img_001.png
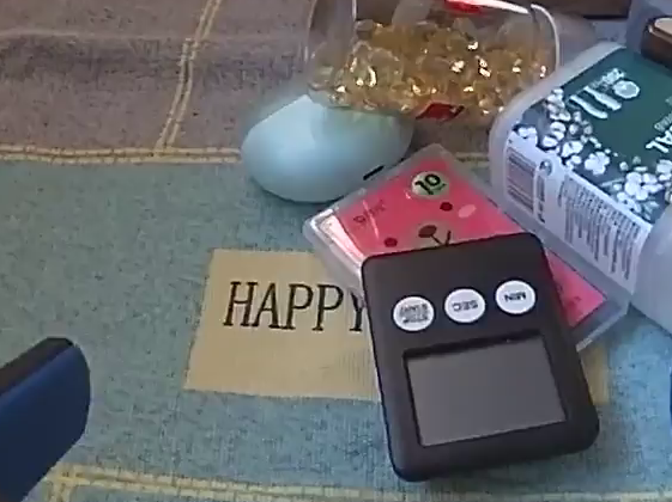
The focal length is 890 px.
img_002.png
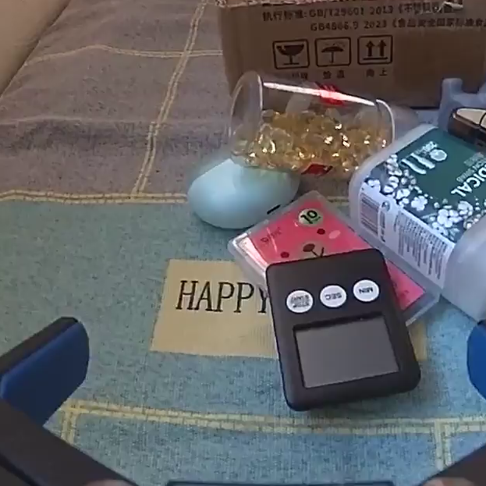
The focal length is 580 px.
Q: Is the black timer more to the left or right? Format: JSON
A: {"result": "right"}
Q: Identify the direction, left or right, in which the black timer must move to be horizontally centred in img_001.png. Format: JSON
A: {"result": "left"}
